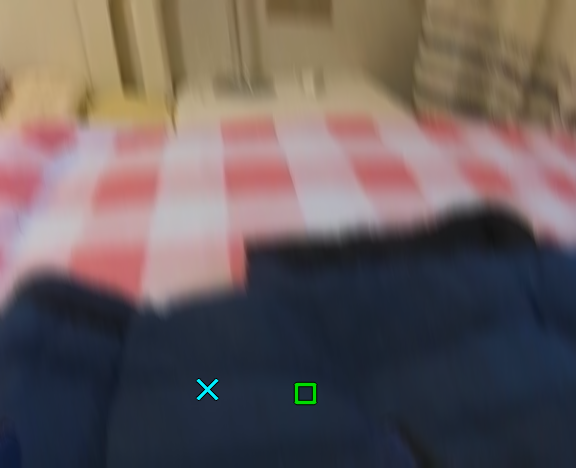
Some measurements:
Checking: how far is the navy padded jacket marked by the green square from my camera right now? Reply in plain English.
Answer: The picture puts the navy padded jacket marked by the green square at a depth of 145 mm.
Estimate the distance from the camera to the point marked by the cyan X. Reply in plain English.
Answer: The point marked by the cyan X lies at roughly 150 mm from the camera.
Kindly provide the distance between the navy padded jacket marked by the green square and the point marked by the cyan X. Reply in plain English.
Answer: In the real scene, the navy padded jacket marked by the green square and the point marked by the cyan X are separated by 37 mm, point to point.
